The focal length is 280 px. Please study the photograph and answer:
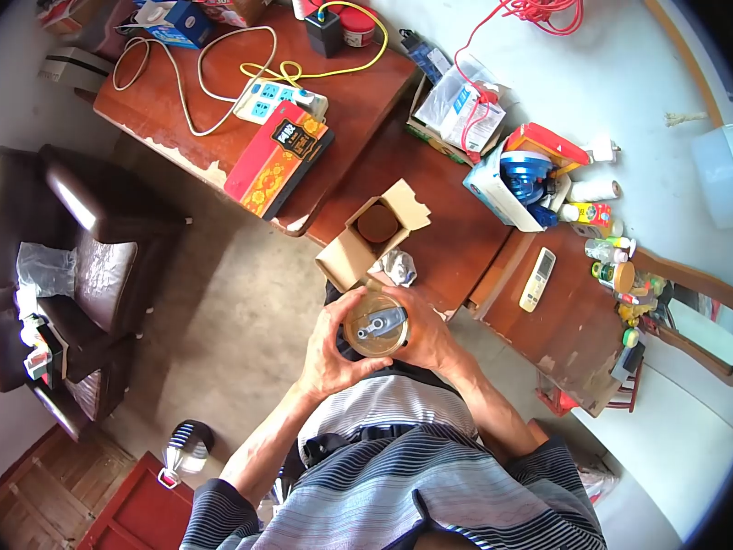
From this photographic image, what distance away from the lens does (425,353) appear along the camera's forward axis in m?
0.40

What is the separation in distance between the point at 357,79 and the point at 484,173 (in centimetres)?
34.8

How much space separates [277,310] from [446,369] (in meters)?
1.08

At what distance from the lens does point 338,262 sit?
53.7cm

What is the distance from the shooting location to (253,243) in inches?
50.16

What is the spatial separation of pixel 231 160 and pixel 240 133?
0.06m

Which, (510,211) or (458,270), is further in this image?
(458,270)

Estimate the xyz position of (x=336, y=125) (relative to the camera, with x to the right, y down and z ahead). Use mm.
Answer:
(-58, -318, 539)

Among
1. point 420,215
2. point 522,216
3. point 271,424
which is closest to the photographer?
point 271,424

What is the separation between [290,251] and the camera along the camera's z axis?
127.5 centimetres

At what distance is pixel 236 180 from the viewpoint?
488mm

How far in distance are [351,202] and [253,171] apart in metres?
0.33

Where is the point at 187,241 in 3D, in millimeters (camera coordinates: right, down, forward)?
(-902, -175, 1216)

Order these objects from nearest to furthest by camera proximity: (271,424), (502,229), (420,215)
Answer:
(271,424) < (420,215) < (502,229)

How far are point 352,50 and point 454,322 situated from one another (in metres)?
1.33

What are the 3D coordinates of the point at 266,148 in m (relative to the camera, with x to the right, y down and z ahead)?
(-0.183, -0.238, 0.468)

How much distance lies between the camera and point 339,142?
1.792ft

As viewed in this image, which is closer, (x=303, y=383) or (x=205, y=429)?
(x=303, y=383)

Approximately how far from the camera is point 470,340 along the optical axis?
1.47 meters

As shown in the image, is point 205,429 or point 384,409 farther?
point 205,429

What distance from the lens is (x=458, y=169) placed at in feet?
2.21

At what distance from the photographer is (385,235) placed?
654mm

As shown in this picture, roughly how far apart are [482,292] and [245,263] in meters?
1.06
